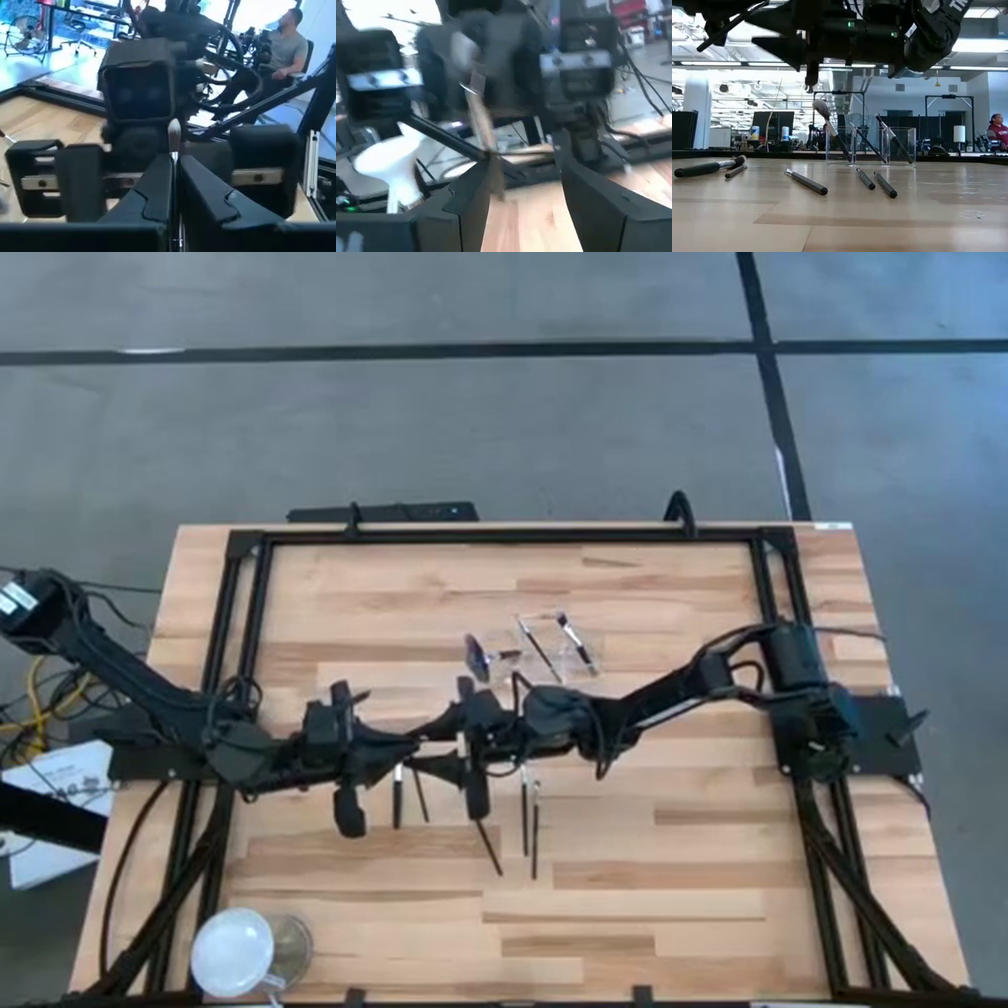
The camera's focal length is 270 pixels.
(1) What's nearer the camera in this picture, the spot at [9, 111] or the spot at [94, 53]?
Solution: spot at [9, 111]
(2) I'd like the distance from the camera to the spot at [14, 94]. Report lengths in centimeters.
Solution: 69.1
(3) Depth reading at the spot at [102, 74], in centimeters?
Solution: 17.1
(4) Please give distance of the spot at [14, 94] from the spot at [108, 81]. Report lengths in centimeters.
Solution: 63.5
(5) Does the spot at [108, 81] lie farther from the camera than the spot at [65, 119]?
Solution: No.
